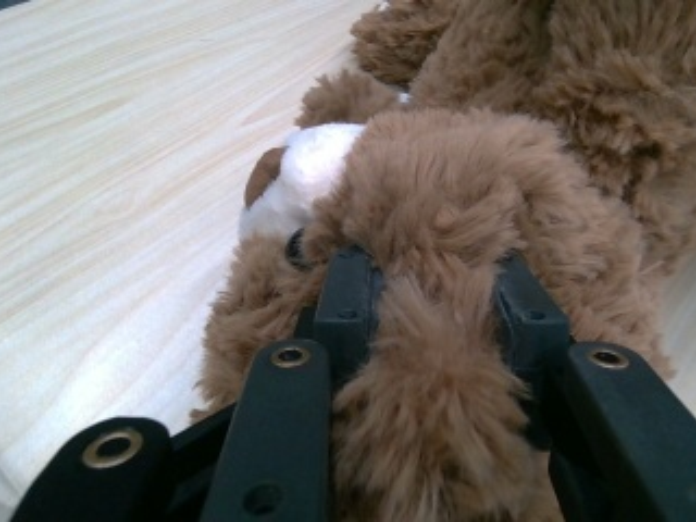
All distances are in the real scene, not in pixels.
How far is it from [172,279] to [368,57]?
0.170m

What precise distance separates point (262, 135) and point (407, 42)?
9.4cm

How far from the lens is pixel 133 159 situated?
0.795 feet

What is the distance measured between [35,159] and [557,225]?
247 mm

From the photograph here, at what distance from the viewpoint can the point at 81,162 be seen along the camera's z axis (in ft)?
0.790

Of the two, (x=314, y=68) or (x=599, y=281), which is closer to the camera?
(x=599, y=281)

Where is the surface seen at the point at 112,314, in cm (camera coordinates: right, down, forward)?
(-9.5, 2.2, 19.8)

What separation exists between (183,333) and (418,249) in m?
0.133

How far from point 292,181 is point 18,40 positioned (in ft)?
0.887

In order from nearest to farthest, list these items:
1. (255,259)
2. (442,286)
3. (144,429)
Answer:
(144,429), (442,286), (255,259)

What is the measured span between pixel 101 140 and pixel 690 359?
0.297 metres

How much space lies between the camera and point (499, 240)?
94mm

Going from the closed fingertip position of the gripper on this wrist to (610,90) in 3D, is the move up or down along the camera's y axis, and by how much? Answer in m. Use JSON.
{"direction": "up", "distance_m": 0.059}

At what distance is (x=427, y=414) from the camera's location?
0.071 meters

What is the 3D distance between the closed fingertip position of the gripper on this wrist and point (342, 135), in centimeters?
4.6

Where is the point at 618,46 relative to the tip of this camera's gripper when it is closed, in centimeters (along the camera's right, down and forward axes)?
(6.3, -7.2, 2.3)

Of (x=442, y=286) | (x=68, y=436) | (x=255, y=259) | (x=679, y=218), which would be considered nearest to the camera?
(x=442, y=286)

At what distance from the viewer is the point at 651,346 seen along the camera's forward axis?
3.94 inches

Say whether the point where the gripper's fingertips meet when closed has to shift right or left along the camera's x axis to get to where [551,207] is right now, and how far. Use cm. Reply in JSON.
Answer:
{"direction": "right", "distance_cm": 2.5}

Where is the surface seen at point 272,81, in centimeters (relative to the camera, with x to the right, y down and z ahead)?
(-4.3, -10.4, 27.7)

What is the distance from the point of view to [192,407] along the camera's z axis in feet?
0.586

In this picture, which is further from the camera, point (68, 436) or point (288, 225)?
point (68, 436)

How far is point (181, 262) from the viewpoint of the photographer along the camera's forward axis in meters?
0.212

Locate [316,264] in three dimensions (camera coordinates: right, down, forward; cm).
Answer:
(-0.7, 0.1, 10.8)

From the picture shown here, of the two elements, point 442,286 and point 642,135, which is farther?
point 642,135

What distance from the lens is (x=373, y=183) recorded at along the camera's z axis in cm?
9.9

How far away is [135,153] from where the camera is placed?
24.5 centimetres
